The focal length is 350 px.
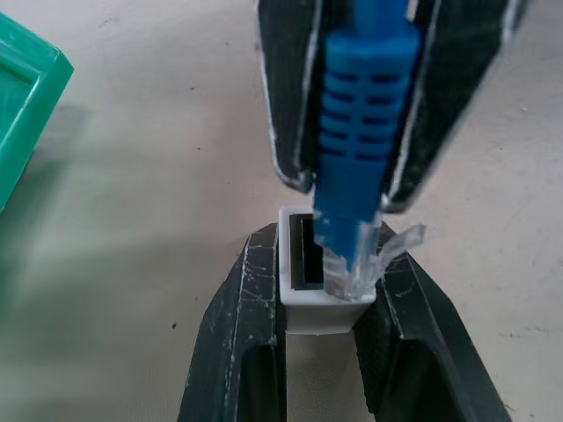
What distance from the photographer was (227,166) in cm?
11.9

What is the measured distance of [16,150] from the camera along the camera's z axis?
0.10m

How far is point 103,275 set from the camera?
0.338ft

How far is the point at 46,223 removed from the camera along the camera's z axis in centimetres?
11.4

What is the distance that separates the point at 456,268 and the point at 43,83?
136mm

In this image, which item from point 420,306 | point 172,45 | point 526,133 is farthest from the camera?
point 172,45

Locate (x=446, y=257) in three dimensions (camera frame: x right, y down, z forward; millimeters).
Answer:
(47, 13, 99)

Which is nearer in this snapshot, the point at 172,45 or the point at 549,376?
the point at 549,376

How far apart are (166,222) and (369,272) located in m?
0.07

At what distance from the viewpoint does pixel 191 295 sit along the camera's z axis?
3.83 inches

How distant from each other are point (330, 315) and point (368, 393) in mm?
18

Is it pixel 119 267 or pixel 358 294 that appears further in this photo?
pixel 119 267

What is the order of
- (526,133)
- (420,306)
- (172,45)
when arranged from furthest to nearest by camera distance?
(172,45)
(526,133)
(420,306)

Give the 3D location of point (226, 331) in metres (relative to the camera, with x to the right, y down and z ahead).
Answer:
(-0.010, 0.021, 0.061)

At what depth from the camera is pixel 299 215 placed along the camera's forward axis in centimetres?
7.7

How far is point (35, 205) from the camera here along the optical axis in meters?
0.12

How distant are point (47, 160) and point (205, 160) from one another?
61mm

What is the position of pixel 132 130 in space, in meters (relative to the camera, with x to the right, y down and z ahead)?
(-0.057, -0.031, 0.132)

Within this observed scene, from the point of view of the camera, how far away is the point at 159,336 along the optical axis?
0.09 meters

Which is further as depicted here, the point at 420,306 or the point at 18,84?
the point at 18,84

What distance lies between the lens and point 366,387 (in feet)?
0.24

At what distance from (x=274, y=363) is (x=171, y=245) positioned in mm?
58

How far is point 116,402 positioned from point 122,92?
116 mm
